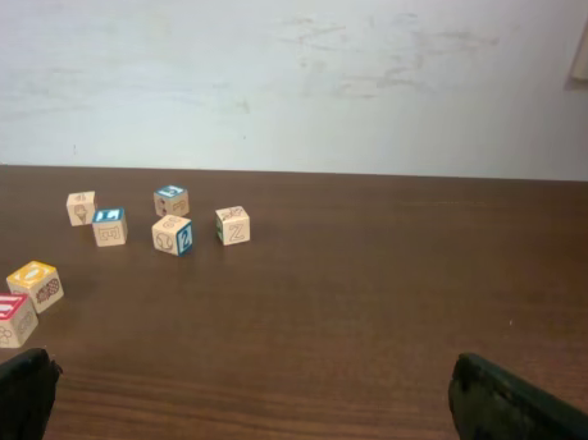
Measured only along the gripper's pointing direction, how far away from the fingertips is the pale beige block at (x=232, y=216)?
[a] 20.3 cm
[b] 12.3 cm
[c] 33.7 cm
[c] 33.7 cm
Tell me which way, left or right, the TCP should go for the pale beige block at (x=232, y=216).
[a] left
[b] right
[a] left
